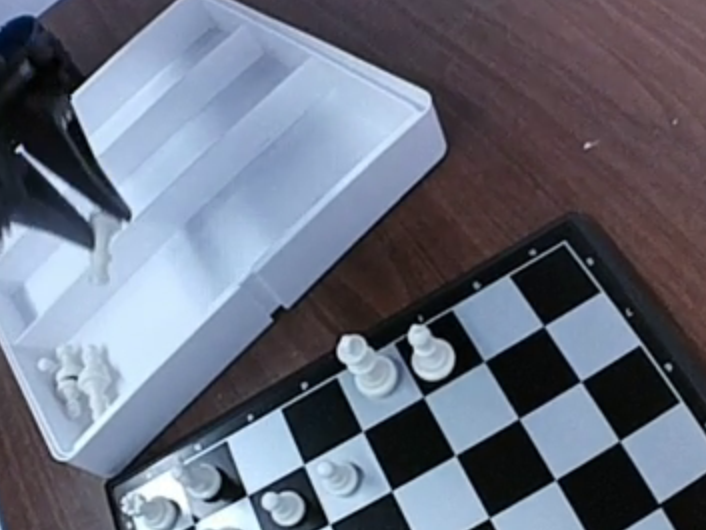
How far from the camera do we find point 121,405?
1.055 feet

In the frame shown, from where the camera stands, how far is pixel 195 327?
329mm

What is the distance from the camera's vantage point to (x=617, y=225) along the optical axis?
1.076 feet

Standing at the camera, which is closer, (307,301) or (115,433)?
(115,433)

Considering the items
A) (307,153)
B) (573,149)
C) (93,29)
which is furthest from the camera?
(93,29)

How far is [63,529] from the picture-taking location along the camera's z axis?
13.53 inches

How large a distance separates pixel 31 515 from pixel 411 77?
0.361m

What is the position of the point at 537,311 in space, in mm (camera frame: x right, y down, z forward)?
(84, 20, 302)

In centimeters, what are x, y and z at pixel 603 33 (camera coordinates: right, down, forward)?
(15.8, -15.0, 39.7)

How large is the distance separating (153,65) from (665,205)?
391mm

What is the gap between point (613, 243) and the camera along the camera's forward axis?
32.4 cm

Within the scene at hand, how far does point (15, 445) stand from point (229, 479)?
175mm

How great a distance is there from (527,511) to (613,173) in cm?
18.5

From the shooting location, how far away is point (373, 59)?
45.0 centimetres

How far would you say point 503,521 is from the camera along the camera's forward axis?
25.9 centimetres

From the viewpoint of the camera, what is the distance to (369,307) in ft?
1.153

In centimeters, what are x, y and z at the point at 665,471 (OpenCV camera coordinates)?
(12.7, 8.1, 24.7)

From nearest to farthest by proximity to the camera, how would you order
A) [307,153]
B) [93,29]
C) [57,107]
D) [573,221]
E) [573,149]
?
[57,107], [573,221], [573,149], [307,153], [93,29]

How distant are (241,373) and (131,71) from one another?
0.926ft

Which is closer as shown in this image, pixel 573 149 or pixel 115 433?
pixel 115 433

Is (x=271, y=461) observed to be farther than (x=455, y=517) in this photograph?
Yes

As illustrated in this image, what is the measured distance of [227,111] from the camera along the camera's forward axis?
46.3 cm

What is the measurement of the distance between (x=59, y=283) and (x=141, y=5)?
1.031 feet
